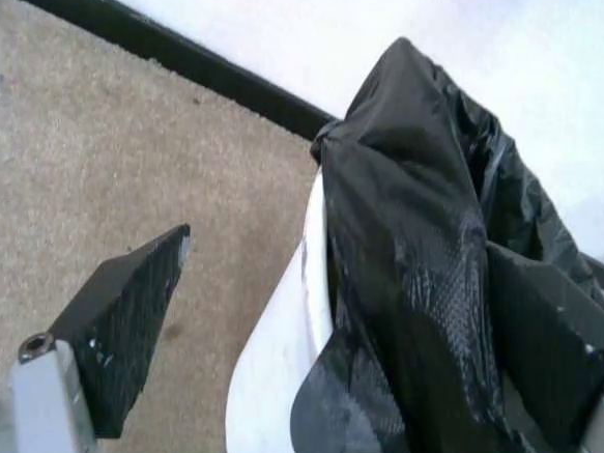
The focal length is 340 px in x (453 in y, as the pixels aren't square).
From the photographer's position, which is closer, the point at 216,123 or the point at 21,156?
the point at 21,156

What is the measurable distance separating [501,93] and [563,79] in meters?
0.079

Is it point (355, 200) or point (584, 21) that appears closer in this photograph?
point (355, 200)

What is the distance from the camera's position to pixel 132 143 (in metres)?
0.453

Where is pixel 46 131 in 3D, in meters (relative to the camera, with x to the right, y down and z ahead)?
(-0.319, -0.089, 0.406)

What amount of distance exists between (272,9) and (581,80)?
0.460 meters

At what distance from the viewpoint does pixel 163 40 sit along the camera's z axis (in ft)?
1.637

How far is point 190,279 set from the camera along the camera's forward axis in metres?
0.416

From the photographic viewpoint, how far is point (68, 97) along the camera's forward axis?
0.435 m

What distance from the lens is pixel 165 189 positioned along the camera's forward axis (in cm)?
44.9

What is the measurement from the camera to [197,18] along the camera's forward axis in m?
0.484

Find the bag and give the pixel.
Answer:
(419, 246)

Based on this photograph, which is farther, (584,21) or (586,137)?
(586,137)

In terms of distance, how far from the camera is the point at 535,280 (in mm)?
94

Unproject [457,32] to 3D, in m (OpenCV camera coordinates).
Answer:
(0.215, -0.201, 0.473)

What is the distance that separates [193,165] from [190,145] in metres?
0.027

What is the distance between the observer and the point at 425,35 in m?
0.479

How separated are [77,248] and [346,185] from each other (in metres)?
0.358
